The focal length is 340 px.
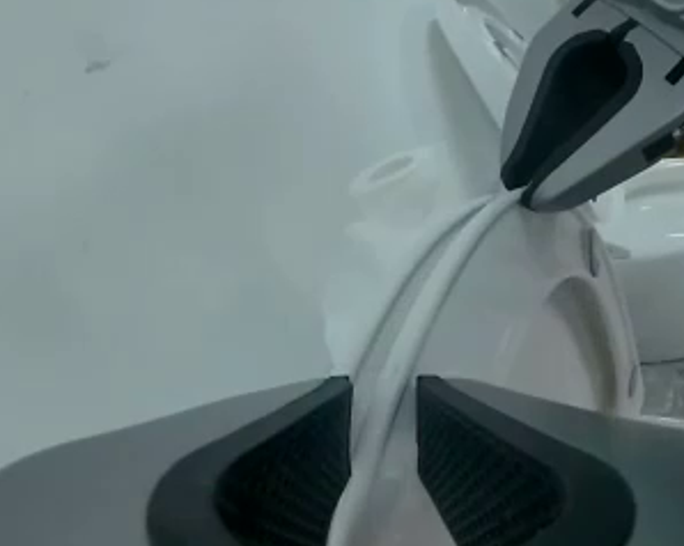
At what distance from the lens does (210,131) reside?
0.356 meters

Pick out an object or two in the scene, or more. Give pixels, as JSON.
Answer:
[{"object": "toilet seat", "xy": [423, 283]}]

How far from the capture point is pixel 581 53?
5.11 inches

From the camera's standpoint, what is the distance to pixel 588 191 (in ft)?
0.438

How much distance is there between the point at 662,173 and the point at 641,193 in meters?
0.082

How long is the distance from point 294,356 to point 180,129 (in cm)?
29.6

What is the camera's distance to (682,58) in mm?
81

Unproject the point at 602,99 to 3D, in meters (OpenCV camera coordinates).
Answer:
(0.149, -0.095, 0.147)

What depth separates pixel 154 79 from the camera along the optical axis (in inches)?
12.21

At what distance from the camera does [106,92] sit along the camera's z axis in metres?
0.282

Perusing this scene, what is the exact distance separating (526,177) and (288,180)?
0.317 meters

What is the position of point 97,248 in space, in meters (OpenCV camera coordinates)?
(-0.228, -0.015, 0.295)

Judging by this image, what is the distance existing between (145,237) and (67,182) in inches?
3.52

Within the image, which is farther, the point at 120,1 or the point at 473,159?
the point at 473,159

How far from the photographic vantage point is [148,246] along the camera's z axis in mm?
325

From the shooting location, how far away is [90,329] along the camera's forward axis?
0.968 feet

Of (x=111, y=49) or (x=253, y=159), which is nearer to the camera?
(x=111, y=49)

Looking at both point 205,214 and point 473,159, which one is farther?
point 473,159
